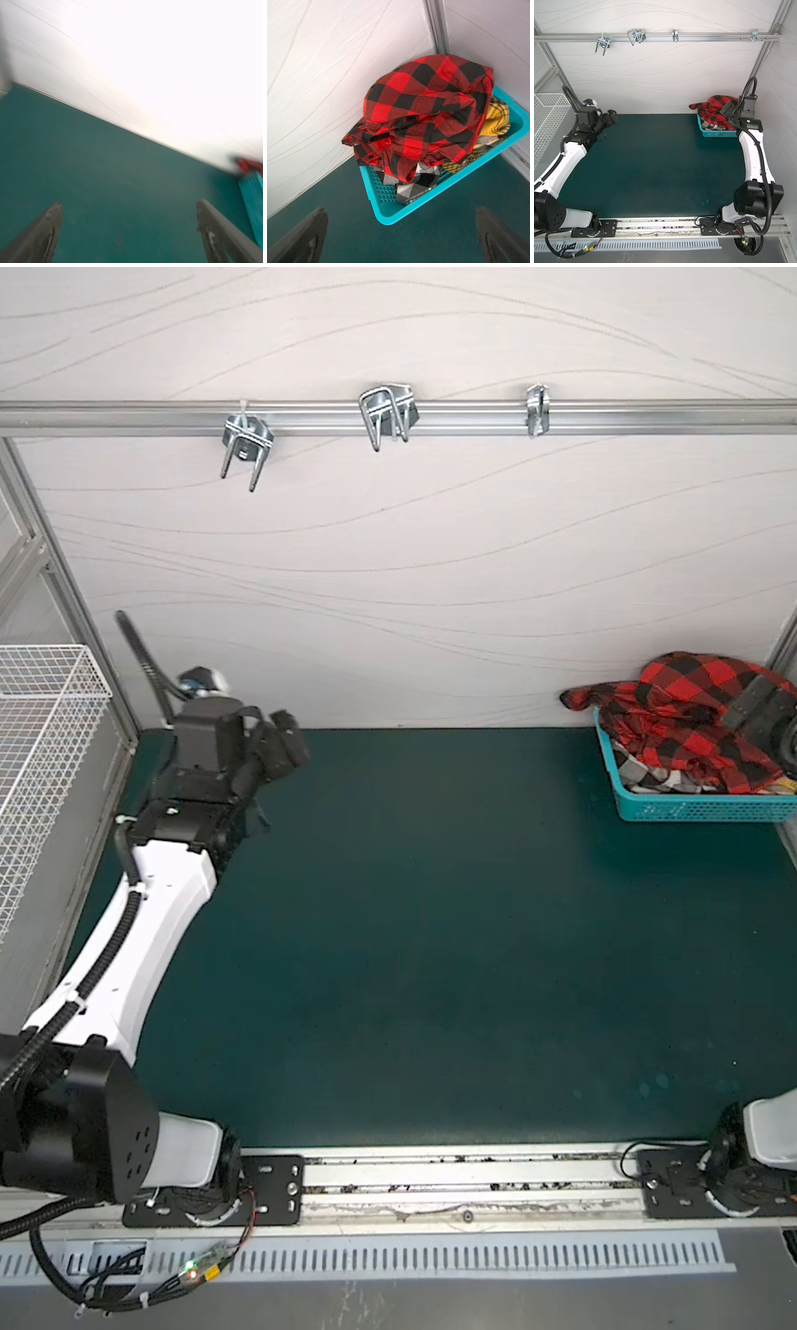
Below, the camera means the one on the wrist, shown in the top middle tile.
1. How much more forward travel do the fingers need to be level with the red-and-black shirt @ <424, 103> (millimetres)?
~223 mm
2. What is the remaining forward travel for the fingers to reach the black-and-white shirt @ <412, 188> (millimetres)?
~190 mm
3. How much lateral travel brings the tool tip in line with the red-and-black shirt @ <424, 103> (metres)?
0.056 m to the right
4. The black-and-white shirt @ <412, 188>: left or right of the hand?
Right
